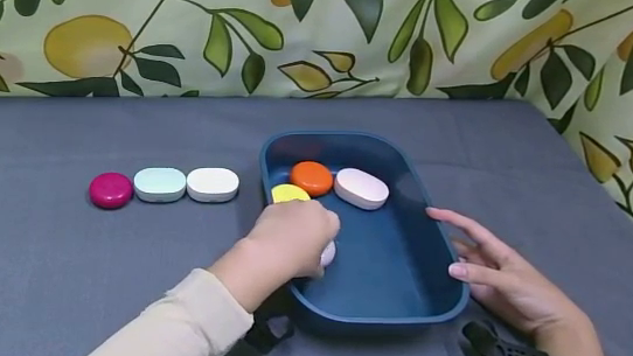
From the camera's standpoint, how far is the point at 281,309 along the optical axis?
492 millimetres

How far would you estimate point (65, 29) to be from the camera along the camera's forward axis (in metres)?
0.57

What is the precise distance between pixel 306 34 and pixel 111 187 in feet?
1.07

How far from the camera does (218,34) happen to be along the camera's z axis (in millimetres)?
636

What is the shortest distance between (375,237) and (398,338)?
0.12 m

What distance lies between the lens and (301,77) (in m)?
0.75

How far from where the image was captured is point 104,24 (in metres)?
0.58

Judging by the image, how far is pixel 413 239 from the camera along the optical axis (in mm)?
642

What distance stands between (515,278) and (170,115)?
0.43m

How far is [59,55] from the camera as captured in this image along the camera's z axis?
604mm

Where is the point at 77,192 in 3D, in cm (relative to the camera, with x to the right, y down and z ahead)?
(-27.1, 2.3, 58.9)

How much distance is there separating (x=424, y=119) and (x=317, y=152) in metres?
0.20

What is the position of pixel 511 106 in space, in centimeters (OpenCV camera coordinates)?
(26.7, -11.7, 85.3)

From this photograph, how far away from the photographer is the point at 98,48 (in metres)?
0.61

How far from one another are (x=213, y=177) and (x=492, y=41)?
393mm

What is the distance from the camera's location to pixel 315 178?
658 millimetres

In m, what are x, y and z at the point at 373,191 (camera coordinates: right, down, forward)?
(0.060, 0.016, 0.653)
